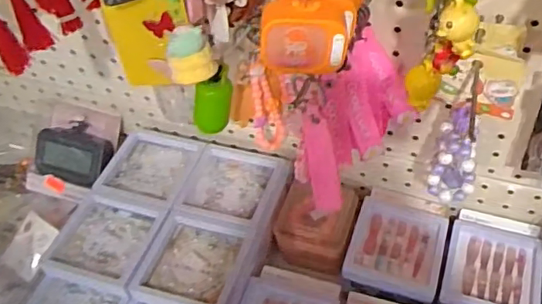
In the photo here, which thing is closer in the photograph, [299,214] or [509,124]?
[509,124]

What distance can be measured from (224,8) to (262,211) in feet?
0.766

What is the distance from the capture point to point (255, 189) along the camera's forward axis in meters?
0.583

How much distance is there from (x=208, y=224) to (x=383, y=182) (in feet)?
0.613

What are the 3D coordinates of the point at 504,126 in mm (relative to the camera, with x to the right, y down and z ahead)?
(205, -22, 482)

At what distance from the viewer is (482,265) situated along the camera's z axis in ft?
1.796

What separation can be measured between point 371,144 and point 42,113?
1.536 ft

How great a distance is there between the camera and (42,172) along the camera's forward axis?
67.4 centimetres

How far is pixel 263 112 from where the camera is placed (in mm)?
512

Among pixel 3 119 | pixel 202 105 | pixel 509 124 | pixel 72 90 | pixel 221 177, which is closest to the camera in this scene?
pixel 202 105

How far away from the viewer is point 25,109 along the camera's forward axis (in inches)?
29.11

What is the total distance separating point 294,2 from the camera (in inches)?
11.92

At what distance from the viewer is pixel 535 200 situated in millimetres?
535

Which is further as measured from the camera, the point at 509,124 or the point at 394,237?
the point at 394,237

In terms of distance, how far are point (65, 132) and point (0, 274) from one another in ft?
0.569

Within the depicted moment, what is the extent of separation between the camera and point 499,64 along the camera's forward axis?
36.4 cm

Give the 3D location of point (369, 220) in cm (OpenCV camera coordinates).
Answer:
(10.1, 7.0, 57.8)

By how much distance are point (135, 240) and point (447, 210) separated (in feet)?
1.037

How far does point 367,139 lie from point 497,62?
12.4cm

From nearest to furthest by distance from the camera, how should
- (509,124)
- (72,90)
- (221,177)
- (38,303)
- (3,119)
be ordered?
(509,124), (38,303), (221,177), (72,90), (3,119)

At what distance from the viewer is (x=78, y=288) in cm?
54.8

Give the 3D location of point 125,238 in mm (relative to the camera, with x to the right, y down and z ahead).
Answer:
(-139, 83, 561)
